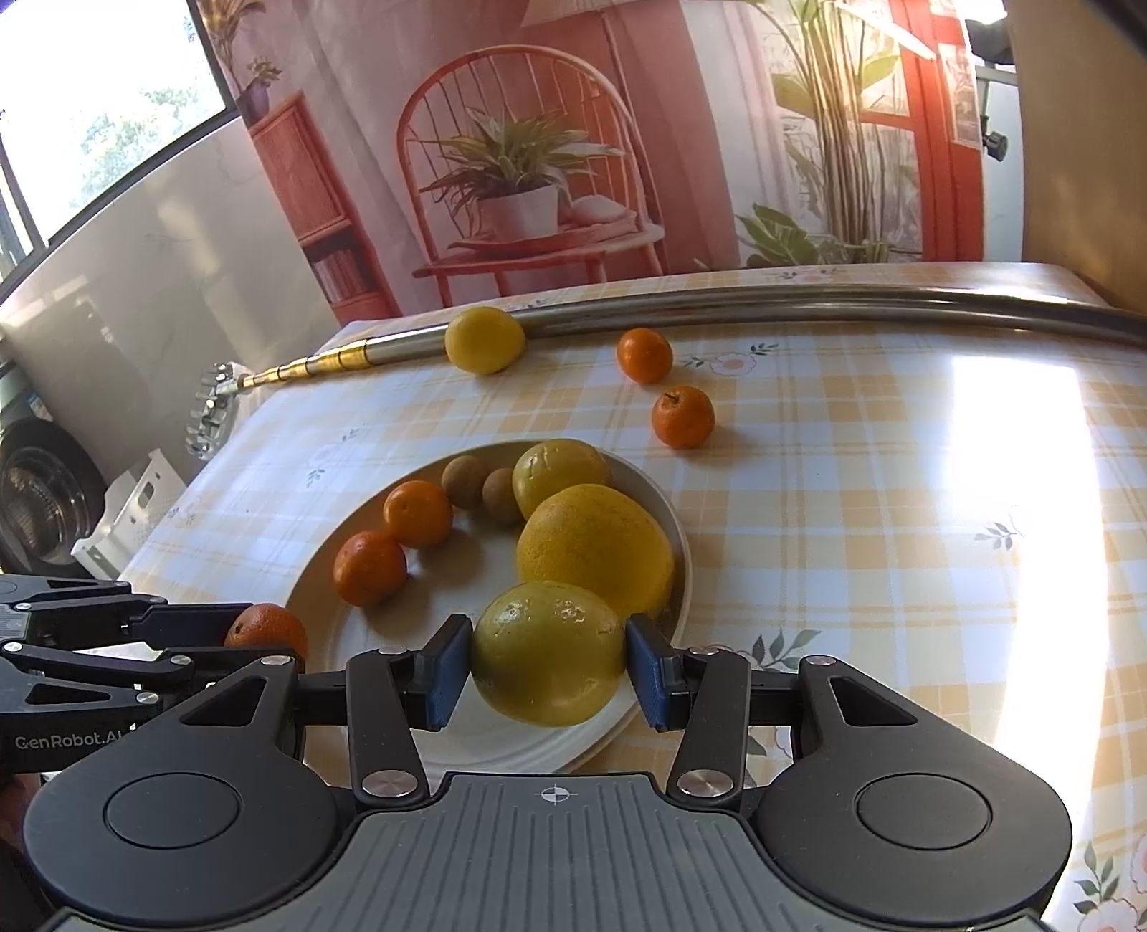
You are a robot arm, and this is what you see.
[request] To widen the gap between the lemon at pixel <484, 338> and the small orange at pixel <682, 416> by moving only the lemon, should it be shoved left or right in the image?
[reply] Left.
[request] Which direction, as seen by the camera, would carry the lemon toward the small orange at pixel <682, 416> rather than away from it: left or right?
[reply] Right.
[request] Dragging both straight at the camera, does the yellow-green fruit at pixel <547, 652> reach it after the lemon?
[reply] No.
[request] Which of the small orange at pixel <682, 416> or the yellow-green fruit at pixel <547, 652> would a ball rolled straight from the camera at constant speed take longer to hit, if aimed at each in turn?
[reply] The small orange.
